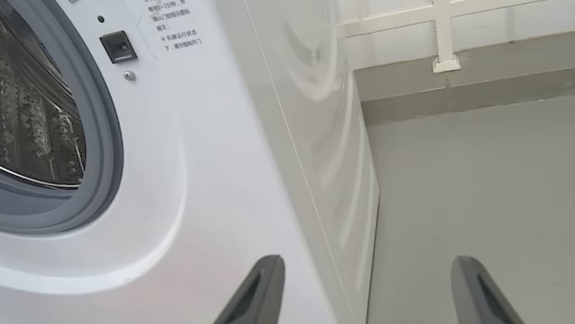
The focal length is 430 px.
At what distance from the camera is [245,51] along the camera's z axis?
0.356 m

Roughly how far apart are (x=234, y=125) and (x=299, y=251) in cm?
14.8

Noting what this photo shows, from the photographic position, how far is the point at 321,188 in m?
0.496

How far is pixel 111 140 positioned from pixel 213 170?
0.108 meters

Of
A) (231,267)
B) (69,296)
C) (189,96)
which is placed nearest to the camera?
(189,96)

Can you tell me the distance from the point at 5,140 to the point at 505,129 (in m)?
0.955

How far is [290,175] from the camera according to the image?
0.407 m

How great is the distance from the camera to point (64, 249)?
0.537m

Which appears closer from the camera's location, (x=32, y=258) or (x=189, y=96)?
(x=189, y=96)

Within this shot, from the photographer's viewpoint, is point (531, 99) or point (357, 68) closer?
point (531, 99)

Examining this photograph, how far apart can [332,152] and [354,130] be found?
15.9cm

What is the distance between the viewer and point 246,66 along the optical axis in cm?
35.2

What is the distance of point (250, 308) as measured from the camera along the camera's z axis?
0.085m

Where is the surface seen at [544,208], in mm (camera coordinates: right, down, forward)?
(465, 81, 692)

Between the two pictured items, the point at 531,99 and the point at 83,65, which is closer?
the point at 83,65

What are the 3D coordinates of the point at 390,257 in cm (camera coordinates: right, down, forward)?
(18.4, 17.0, 72.1)

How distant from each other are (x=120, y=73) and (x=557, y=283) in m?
0.618

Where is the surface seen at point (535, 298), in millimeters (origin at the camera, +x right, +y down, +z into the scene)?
(361, 198, 548)

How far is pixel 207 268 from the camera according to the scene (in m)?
0.469

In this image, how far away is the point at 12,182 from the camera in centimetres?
58.5

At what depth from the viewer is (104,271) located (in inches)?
21.17

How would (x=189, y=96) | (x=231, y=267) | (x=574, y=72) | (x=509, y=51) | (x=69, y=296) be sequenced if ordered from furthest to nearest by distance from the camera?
(x=509, y=51), (x=574, y=72), (x=69, y=296), (x=231, y=267), (x=189, y=96)

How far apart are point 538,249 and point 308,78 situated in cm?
46.5
